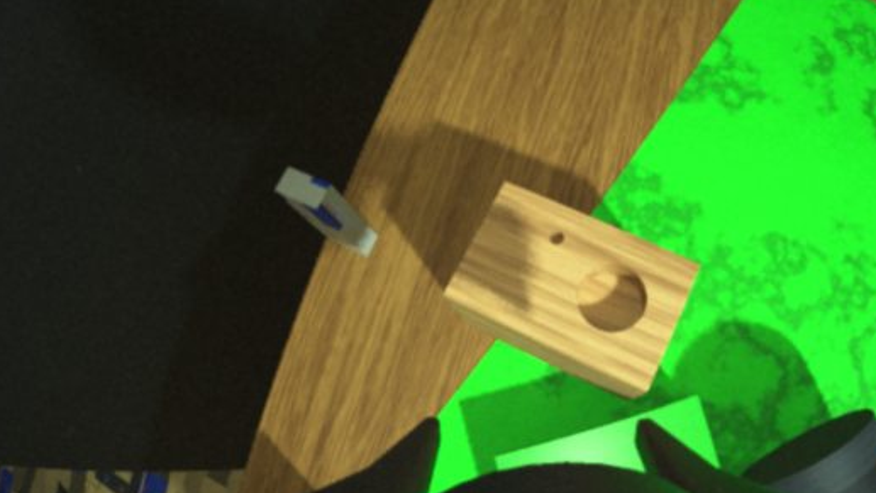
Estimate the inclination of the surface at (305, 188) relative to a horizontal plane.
0°.
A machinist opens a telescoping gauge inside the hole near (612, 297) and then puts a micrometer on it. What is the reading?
2.6cm.
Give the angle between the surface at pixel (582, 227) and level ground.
0°.
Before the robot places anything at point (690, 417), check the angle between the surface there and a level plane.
0°.
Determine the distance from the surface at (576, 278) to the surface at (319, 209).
11.2cm.
